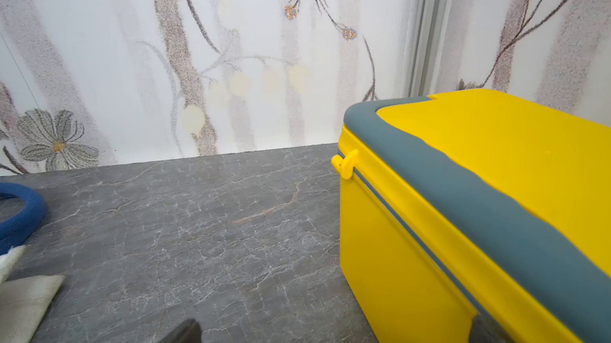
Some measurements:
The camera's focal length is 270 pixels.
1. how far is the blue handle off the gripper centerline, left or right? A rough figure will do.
14in left.
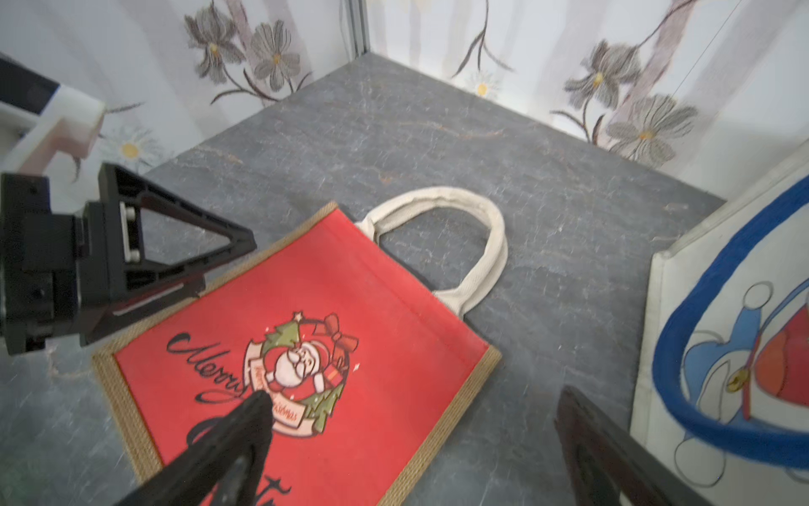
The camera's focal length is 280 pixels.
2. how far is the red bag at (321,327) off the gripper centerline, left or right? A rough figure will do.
4in left.
